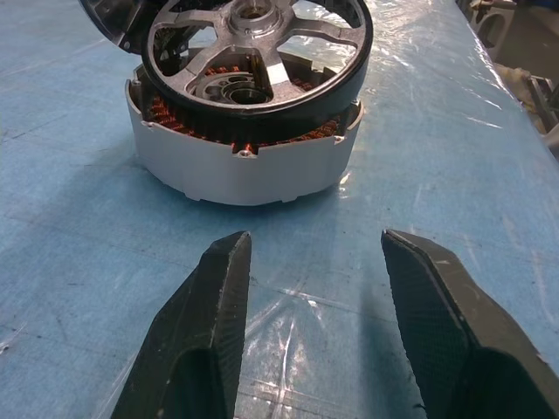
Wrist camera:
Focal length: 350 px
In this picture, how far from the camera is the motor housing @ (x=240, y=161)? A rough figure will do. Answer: 11 cm
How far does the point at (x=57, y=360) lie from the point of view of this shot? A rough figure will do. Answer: 9 cm
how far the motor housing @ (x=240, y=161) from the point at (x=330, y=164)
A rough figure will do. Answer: 4 cm
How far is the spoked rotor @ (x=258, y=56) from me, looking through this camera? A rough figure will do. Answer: 11 cm
